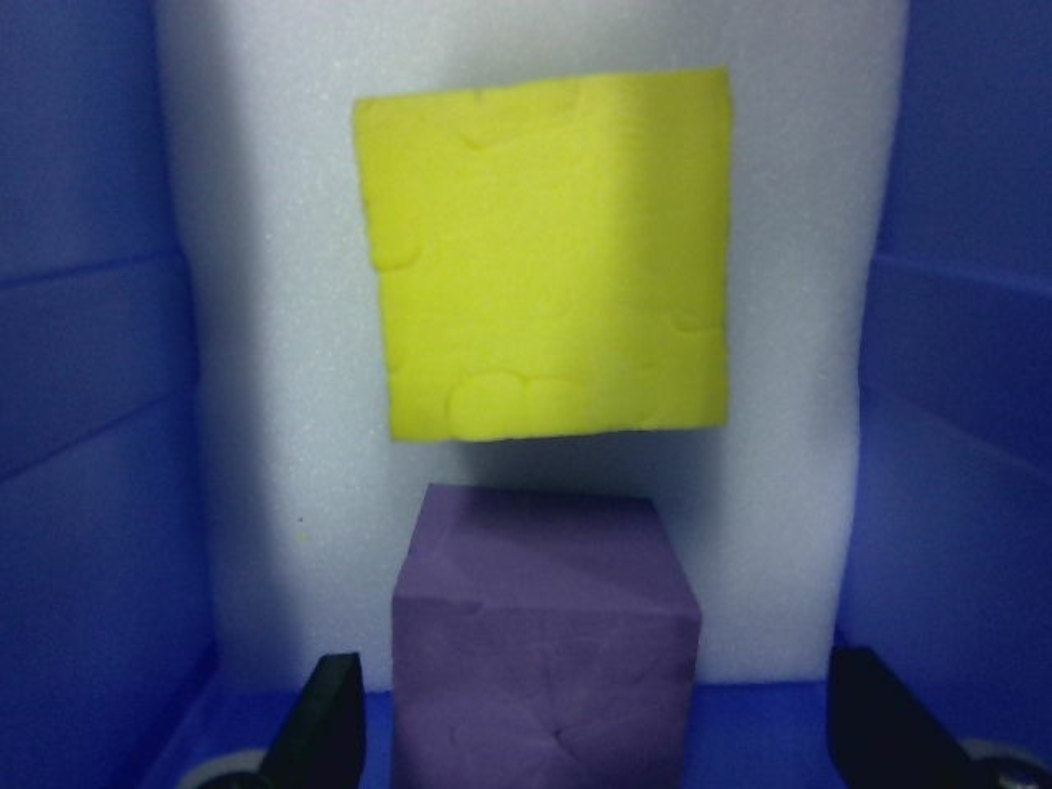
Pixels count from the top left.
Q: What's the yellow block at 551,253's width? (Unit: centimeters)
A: Around 5.9 cm across.
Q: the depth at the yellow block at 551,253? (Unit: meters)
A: About 0.126 m from the camera.
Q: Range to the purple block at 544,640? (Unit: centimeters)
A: Estimated at 14.7 cm.
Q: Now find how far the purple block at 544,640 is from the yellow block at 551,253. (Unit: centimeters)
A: It comes to 7.4 cm.
